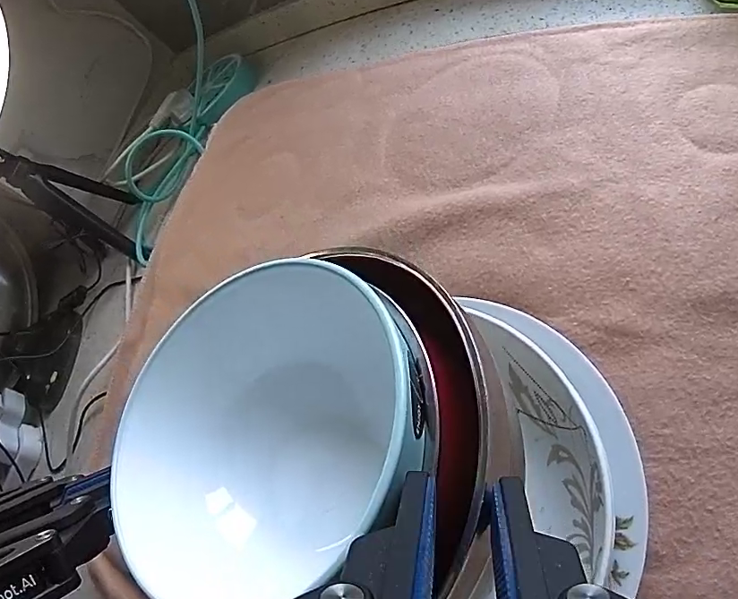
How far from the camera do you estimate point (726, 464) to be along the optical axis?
17.9 centimetres

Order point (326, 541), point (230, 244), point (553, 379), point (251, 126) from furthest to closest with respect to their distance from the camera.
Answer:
point (251, 126) → point (230, 244) → point (553, 379) → point (326, 541)

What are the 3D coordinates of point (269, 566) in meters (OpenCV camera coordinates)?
(-0.032, 0.078, 0.149)

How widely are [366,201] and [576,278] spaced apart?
15.3cm

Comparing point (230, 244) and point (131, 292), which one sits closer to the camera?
point (230, 244)

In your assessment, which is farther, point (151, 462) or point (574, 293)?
point (574, 293)

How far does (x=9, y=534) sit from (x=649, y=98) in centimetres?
36.0

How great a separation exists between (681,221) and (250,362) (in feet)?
0.655

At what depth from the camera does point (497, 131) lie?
0.319m

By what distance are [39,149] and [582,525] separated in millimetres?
685

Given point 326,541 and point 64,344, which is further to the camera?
point 64,344

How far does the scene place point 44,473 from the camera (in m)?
0.546

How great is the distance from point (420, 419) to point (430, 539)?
34 millimetres

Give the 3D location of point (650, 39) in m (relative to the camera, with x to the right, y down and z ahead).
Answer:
(0.169, -0.169, 0.288)

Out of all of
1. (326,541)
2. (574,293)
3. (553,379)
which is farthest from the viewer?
(574,293)

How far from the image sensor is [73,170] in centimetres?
61.9

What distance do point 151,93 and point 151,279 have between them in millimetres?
373

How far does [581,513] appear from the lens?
172mm

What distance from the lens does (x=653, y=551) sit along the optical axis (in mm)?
181

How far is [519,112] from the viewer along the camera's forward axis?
31.7cm

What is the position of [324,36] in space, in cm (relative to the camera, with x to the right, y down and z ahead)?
(-5.8, -29.7, 57.5)

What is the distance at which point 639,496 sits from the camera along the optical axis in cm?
17.3

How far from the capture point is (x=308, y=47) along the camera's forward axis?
1.914 feet
